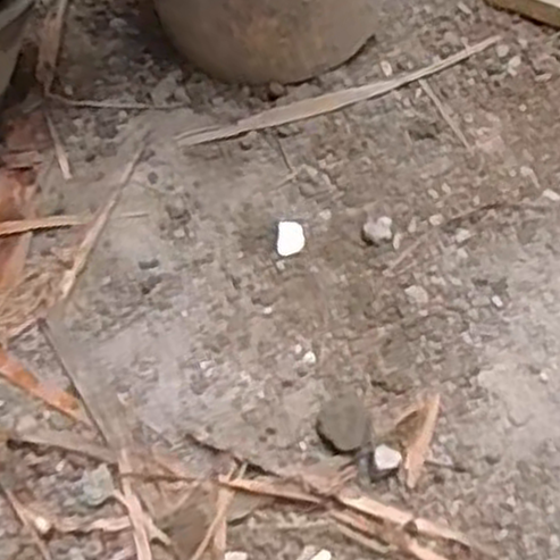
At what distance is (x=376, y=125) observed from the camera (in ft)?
3.35

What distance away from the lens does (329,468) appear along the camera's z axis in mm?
799

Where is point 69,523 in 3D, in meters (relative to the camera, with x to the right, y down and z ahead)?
(-0.169, 0.192, 0.764)

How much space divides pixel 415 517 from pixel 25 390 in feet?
1.17

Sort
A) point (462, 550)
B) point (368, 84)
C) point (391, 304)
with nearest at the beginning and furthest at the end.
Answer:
point (462, 550)
point (391, 304)
point (368, 84)

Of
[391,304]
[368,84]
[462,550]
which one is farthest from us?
[368,84]

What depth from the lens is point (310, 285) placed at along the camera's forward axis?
0.90 metres

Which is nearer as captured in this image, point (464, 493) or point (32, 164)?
point (464, 493)

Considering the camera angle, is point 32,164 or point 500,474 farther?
point 32,164

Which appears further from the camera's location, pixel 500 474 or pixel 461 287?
pixel 461 287

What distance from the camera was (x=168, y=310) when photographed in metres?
0.87

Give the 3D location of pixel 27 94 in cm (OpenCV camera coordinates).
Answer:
(-28.0, -20.6, 98.6)

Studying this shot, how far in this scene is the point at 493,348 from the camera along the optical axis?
88.3 centimetres

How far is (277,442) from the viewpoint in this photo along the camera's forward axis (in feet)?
2.65

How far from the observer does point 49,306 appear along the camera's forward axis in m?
0.86

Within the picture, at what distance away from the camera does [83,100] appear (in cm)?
99.6

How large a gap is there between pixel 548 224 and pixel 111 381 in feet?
1.61

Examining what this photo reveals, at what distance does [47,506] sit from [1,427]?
8.0cm

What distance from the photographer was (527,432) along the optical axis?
0.84m

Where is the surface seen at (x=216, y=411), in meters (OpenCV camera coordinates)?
(-0.055, 0.113, 0.818)

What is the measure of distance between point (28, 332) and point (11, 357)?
0.03 meters

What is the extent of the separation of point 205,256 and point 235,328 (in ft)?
0.29

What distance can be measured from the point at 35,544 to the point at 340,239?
401 mm
